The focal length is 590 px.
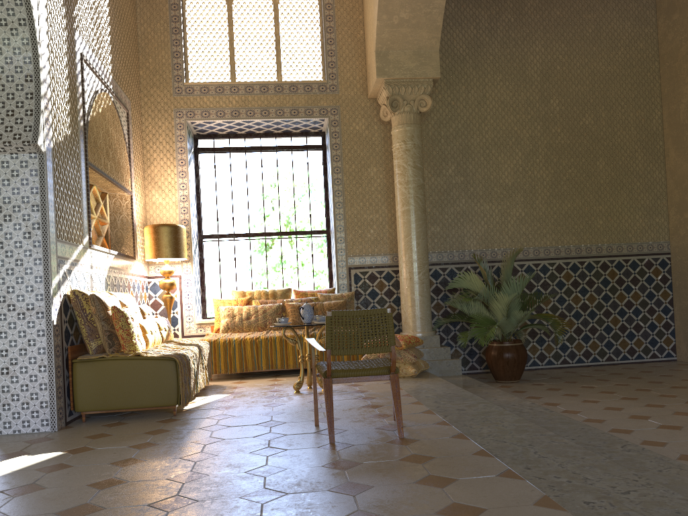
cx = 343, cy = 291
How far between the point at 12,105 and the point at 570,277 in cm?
1039

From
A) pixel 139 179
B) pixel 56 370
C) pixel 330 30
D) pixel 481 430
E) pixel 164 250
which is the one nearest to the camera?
pixel 481 430

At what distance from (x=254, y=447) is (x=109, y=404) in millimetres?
2522

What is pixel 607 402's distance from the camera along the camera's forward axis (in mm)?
8569

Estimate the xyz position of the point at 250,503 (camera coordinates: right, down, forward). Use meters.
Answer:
(-0.61, 1.39, 3.89)

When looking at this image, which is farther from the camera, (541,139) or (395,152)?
(541,139)

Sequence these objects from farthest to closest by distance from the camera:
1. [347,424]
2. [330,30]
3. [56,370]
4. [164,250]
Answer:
[330,30]
[164,250]
[56,370]
[347,424]

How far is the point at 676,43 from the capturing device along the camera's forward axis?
12142 mm

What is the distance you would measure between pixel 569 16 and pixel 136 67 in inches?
352

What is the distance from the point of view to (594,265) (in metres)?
12.5

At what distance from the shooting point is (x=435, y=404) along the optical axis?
278 inches

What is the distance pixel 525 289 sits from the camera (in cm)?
1234

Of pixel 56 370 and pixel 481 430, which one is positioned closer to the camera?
pixel 481 430

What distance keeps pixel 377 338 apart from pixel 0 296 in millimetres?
4242

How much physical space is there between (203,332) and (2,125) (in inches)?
231

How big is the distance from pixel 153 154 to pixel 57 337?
19.1 ft

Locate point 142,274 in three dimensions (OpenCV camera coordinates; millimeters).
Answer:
(-3742, -311, 11026)

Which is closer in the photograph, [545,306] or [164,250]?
[164,250]

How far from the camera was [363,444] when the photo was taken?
5.33 meters

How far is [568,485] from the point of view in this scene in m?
3.94

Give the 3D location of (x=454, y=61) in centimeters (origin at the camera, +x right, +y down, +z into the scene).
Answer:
(228, -474, 1228)

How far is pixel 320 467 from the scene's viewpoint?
4.66 meters

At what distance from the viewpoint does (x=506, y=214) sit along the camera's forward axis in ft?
40.4
